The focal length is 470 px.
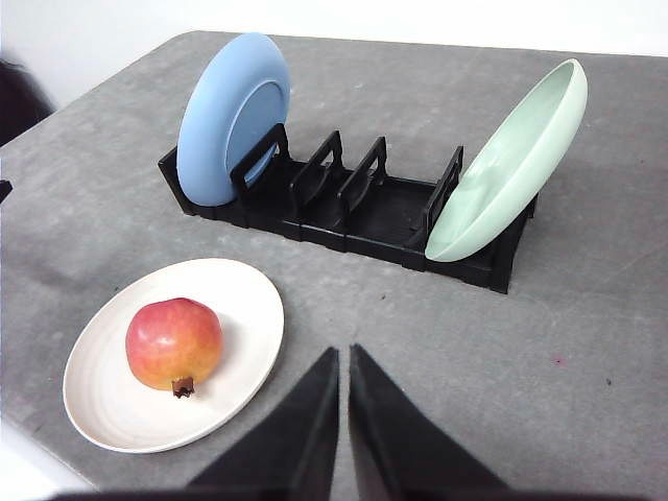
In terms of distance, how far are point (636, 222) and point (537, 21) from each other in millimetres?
402

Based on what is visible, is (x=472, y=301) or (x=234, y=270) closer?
(x=472, y=301)

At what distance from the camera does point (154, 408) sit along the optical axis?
40.8 cm

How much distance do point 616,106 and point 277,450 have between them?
26.26 inches

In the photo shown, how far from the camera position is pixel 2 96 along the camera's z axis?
4.996 feet

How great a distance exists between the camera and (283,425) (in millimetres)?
84

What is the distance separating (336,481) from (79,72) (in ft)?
4.81

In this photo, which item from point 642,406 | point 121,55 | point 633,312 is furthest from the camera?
point 121,55

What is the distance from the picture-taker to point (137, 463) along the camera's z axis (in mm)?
380

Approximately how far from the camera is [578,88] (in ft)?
1.10

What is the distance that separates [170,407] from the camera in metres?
0.41

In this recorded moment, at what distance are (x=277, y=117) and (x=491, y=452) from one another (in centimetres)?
41.5

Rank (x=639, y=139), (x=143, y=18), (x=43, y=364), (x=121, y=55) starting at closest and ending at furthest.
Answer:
(x=43, y=364) < (x=639, y=139) < (x=143, y=18) < (x=121, y=55)

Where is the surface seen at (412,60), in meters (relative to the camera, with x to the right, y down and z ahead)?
(0.115, -0.313, 0.783)

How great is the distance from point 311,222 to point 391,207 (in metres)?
0.09

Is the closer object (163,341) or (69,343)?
(163,341)

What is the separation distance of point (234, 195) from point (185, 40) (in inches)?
25.94

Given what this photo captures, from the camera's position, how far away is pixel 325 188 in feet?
1.85

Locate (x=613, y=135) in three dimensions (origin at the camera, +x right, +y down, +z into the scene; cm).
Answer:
(32.0, -13.5, 56.2)

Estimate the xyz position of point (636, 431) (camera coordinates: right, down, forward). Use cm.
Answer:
(20.7, 12.9, 33.4)

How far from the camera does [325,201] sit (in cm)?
54.8

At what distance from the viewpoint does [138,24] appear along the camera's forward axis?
44.84 inches

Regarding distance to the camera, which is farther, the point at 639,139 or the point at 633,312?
the point at 639,139
